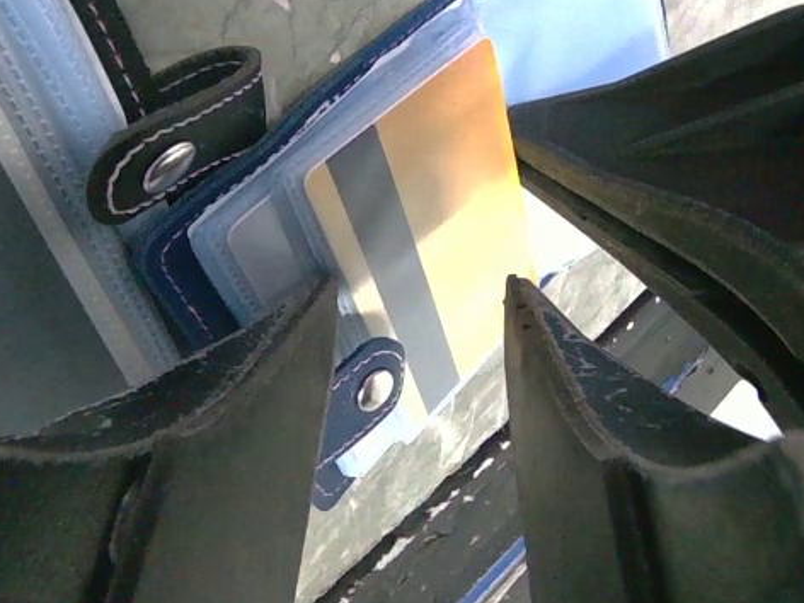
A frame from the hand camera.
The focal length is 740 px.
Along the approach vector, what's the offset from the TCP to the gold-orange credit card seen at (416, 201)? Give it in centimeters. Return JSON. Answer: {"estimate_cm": 1.8}
